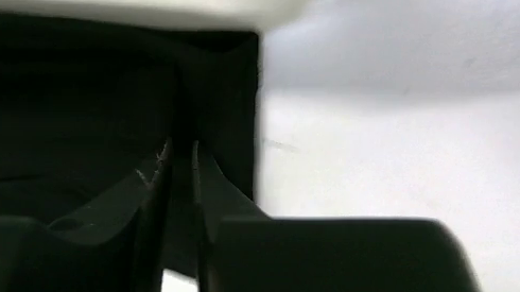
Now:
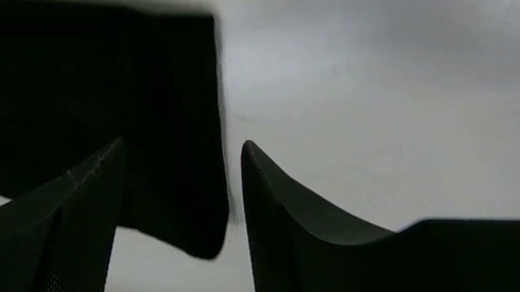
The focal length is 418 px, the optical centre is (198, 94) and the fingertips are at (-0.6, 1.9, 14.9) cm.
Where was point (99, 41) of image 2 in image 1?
[100, 68]
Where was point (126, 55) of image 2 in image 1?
[138, 83]
